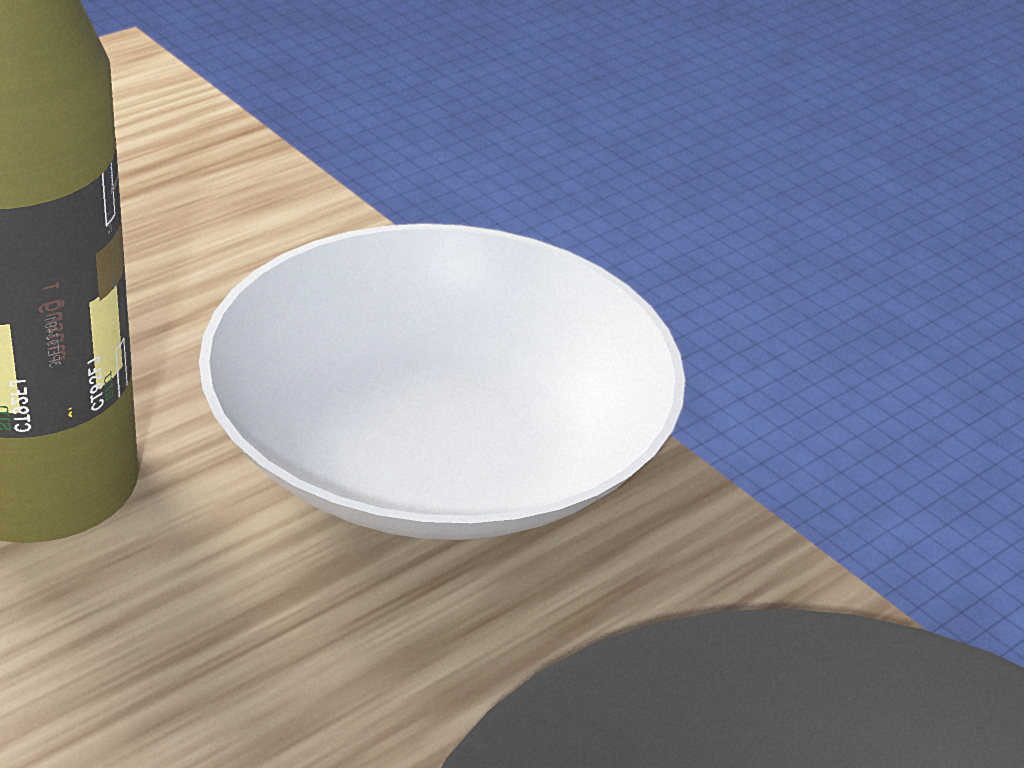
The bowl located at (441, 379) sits 23.1 inches from the camera.
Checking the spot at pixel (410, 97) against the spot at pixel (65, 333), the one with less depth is the spot at pixel (65, 333).
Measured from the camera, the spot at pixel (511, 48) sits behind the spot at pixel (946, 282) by 14.7 inches.
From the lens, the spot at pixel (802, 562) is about 21.1 inches away.
